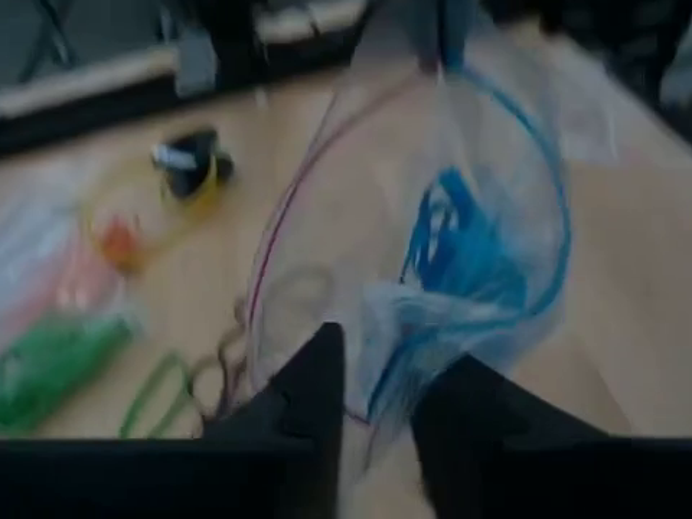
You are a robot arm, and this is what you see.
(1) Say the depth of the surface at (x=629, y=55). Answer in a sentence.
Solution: Its depth is about 60.0 cm.
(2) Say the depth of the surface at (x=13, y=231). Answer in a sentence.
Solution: Its depth is about 39.9 cm.
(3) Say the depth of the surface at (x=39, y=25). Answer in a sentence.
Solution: Its depth is about 292.7 cm.
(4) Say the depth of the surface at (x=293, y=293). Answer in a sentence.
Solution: Its depth is about 35.0 cm.
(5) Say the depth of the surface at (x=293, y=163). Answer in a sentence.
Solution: Its depth is about 45.5 cm.
